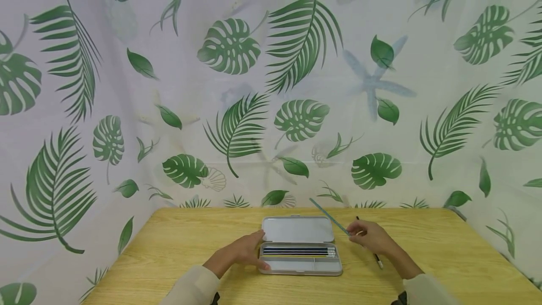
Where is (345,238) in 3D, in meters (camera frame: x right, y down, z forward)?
(0.221, 0.260, 0.597)

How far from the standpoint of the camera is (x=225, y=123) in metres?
0.616

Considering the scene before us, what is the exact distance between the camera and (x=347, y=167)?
66.1 cm

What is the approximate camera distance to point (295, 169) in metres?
0.677

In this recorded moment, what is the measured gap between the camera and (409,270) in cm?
40.9

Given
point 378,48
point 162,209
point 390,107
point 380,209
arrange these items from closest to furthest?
point 378,48 → point 390,107 → point 380,209 → point 162,209

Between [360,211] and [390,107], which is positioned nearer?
[390,107]

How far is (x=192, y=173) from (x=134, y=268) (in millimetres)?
315

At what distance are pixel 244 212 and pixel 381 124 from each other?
0.518 m

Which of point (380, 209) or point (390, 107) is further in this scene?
point (380, 209)

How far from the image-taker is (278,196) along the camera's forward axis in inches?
28.94

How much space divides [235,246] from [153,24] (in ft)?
1.943

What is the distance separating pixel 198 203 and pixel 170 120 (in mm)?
346

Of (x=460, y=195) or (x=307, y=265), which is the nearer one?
(x=307, y=265)

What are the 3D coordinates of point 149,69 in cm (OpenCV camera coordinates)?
(-28.9, -23.1, 55.3)

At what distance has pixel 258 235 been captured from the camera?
56.6 centimetres

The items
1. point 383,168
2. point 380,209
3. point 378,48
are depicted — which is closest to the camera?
point 378,48

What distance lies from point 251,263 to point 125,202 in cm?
38.9

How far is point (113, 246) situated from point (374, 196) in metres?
0.779

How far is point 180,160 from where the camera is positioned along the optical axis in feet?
2.265

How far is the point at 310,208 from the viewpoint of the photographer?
29.92 inches

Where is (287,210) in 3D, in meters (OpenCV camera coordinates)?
(0.081, 0.222, 0.750)

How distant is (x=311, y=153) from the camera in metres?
0.646
